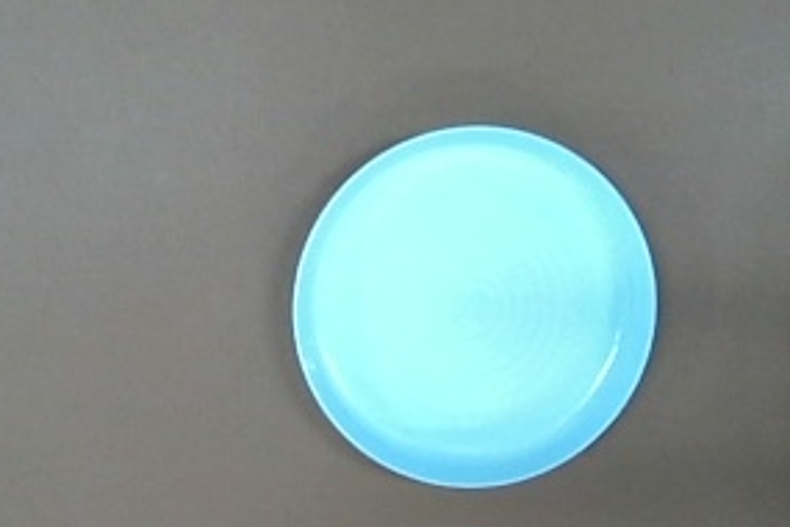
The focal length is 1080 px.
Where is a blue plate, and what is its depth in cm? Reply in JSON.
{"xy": [475, 284], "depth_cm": 56.3}
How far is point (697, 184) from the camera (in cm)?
55.6
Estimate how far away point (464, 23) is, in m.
0.543
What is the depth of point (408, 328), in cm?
56.9
